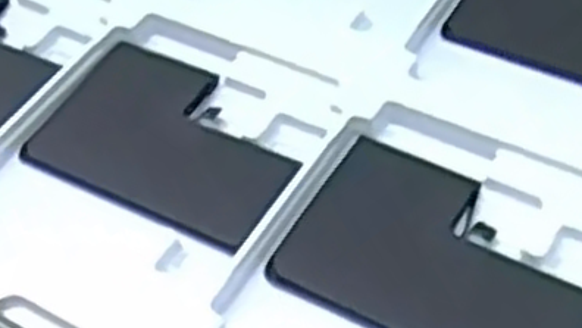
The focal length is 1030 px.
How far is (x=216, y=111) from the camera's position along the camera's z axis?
367mm

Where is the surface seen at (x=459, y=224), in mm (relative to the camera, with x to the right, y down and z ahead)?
(52, 19, 335)

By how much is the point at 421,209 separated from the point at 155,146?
0.092 metres

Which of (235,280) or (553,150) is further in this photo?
(553,150)

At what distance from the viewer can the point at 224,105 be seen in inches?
14.58

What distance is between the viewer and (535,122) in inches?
14.20

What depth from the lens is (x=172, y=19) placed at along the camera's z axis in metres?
0.400

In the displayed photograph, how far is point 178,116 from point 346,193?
0.066m

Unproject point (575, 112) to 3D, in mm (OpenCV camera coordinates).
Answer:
(96, -18, 365)

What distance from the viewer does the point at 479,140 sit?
1.160ft

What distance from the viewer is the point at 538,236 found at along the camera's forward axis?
331 mm

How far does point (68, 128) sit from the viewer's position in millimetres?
361

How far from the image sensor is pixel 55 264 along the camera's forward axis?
423 millimetres

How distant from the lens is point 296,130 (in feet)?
1.174

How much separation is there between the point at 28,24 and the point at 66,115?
65mm

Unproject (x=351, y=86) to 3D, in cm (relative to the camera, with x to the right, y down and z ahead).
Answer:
(2.1, -2.8, 37.0)

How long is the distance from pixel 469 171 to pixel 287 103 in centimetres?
6.7

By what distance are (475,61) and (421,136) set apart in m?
0.047

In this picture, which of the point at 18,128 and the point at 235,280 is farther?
the point at 18,128

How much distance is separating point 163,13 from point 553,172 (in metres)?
0.157
